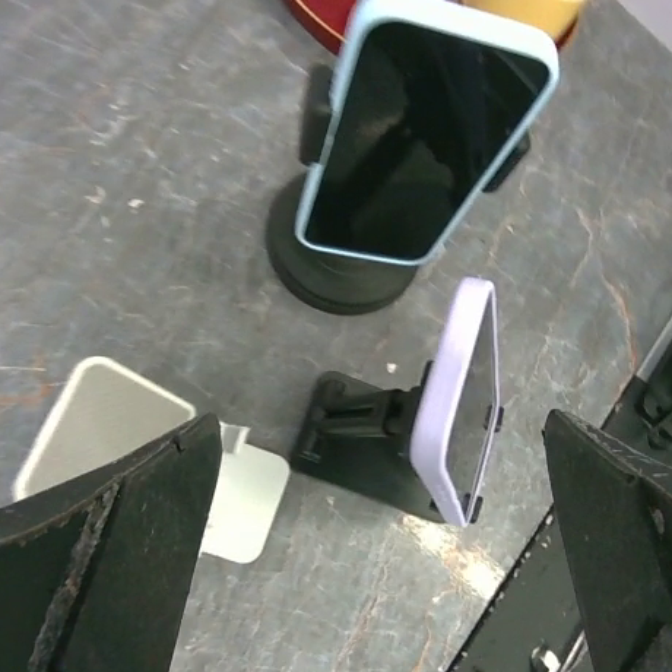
0.2 m forward along the gripper axis — would that still leave it short of the phone at pixel x=443, y=84? Answer yes or no. -> No.
Would the gripper have to move left or right to meet the phone at pixel x=443, y=84? Reply in plain English. -> In the photo, the phone at pixel x=443, y=84 is found to the right of the gripper.
Estimate the straight-line distance from the gripper tips to the round black pedestal stand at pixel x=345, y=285. Reply in plain English. -> Distance from the claw tips to the round black pedestal stand is estimated at 0.249 m.
